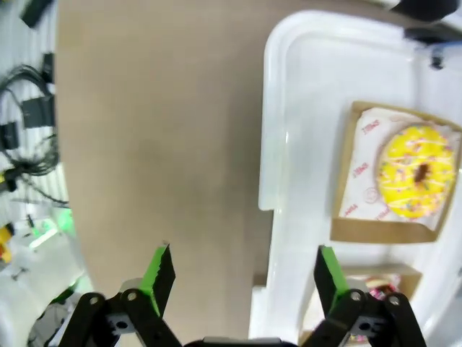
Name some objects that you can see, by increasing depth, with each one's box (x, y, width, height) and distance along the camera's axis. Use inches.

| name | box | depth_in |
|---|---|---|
| yellow frosted donut | [378, 124, 78, 94] | 7.9 |
| white plastic tray | [250, 11, 212, 331] | 8.2 |
| brown cardboard box | [331, 101, 131, 143] | 9.5 |
| brown cardboard box | [298, 264, 124, 82] | 9.7 |

